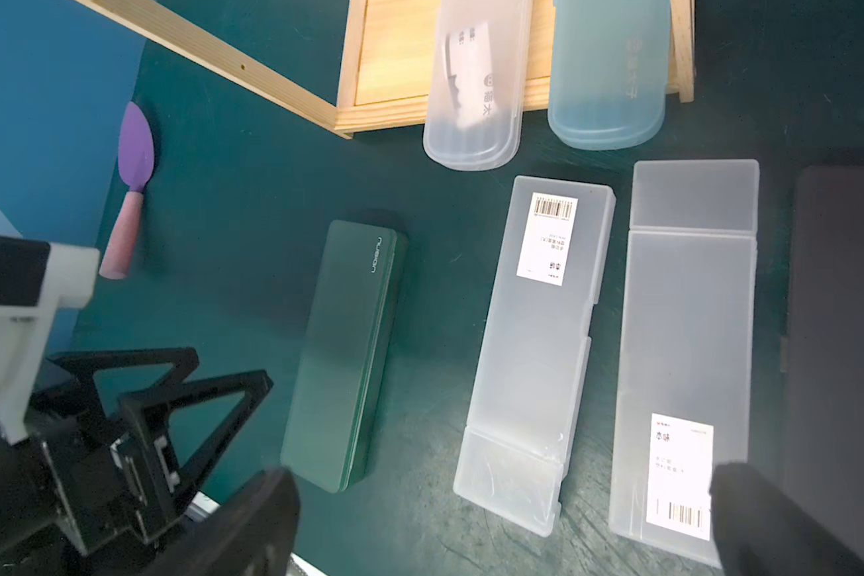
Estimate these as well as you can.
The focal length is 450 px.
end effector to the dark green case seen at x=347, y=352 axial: 23.2 cm.
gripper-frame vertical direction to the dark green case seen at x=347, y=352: Down.
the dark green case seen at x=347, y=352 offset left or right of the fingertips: Left: 12.2 cm.
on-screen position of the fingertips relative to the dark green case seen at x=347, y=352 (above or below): Below.
